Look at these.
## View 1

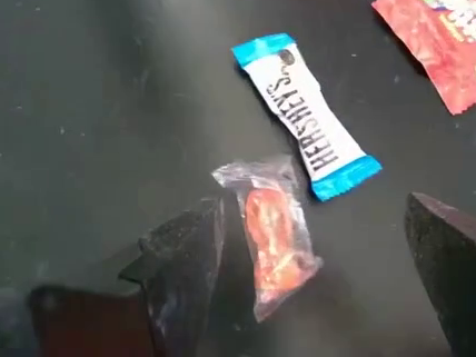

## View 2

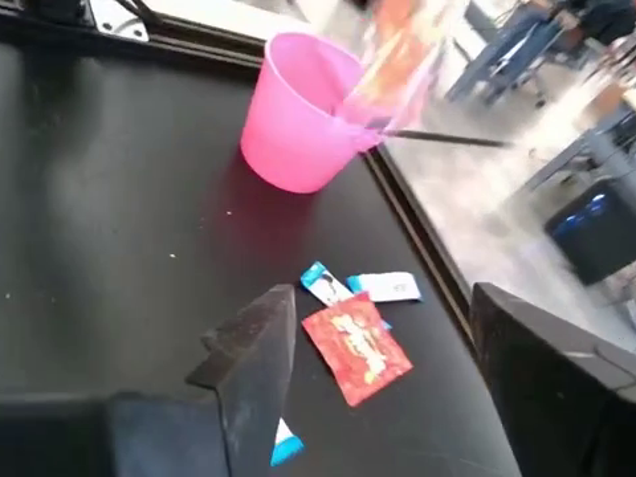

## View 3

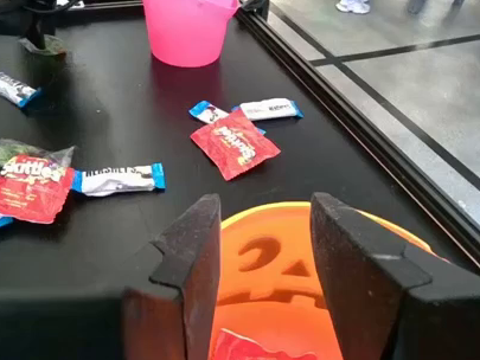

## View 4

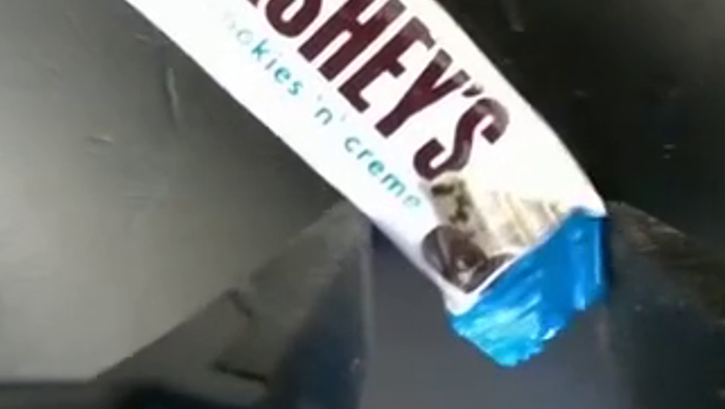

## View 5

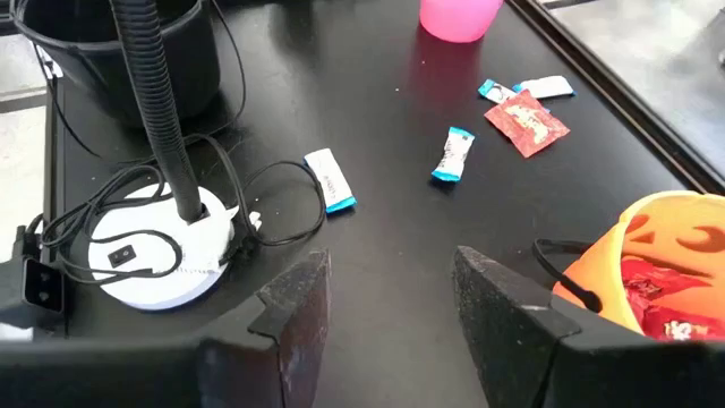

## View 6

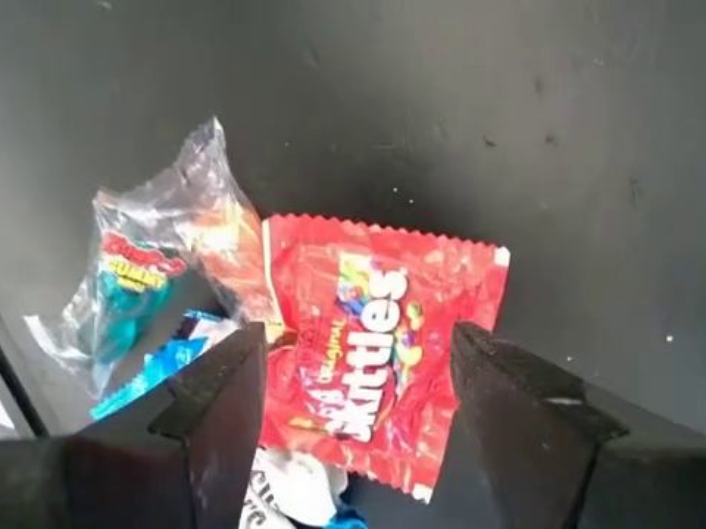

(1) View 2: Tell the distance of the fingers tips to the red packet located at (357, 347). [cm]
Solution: I estimate 28.6cm.
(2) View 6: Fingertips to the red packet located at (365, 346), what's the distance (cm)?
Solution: The gap is 2.4cm.
